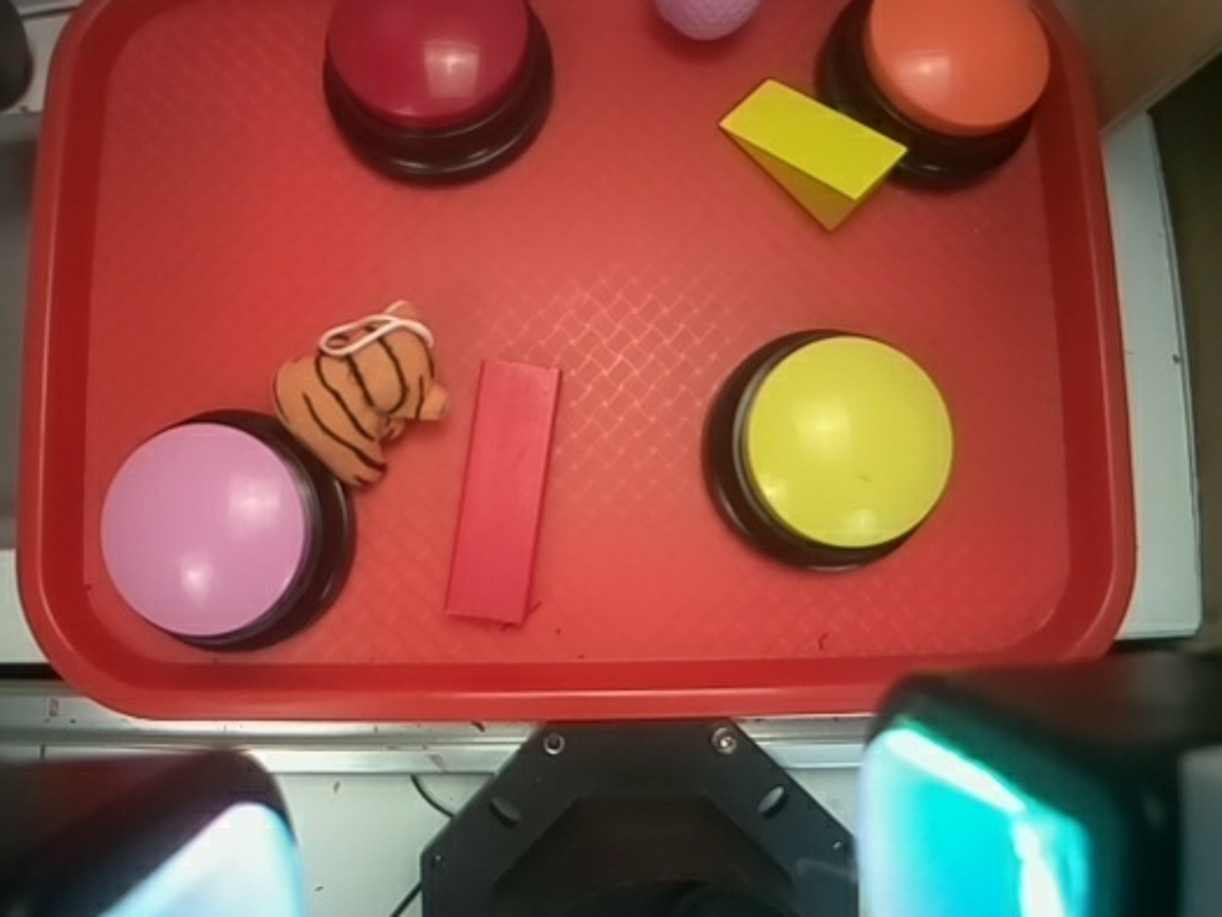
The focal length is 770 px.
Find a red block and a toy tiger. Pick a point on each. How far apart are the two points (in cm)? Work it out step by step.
Red block: pixel (504, 488), depth ≈ 28.3 cm
Toy tiger: pixel (360, 388), depth ≈ 27.4 cm
Offset across the image ≈ 6.2 cm
Depth offset = 28.3 − 27.4 = 0.9 cm
Distance = √(offset across the image² + depth offset²) = √(6.2² + 0.9²) = 6.3 cm
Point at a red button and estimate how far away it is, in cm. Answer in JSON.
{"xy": [432, 40], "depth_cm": 27.0}
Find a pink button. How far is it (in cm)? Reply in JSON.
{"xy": [215, 533], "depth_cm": 25.9}
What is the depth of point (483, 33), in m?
0.271
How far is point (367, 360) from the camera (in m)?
0.271
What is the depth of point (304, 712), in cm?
27.7
